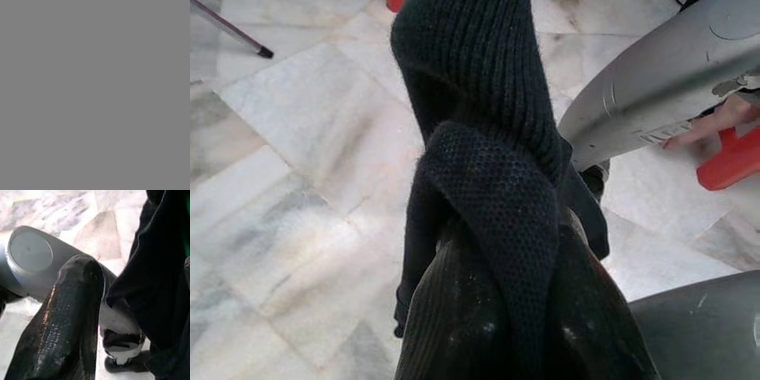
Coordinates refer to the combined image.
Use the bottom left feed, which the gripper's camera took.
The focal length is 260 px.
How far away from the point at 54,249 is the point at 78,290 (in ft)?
0.902

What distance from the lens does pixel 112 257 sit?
1.020 meters

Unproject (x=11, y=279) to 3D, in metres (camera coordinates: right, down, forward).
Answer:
(-0.096, -0.006, 0.318)

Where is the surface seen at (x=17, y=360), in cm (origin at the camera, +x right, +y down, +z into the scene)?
(-1.8, 1.8, 6.5)

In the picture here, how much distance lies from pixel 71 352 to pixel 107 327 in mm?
441

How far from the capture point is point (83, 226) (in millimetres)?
1194

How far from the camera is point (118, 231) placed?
3.617 ft

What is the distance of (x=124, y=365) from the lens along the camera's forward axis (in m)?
0.788

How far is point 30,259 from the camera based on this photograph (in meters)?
0.321

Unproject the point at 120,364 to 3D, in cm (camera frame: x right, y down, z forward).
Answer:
(8.1, 24.3, 79.0)

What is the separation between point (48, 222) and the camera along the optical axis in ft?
4.211

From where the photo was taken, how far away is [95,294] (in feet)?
0.267

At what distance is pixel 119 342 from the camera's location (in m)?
0.520

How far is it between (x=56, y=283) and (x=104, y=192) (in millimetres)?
1321

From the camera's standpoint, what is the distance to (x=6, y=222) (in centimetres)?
137.1

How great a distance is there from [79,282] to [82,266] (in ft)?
0.036

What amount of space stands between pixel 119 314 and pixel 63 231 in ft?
2.766
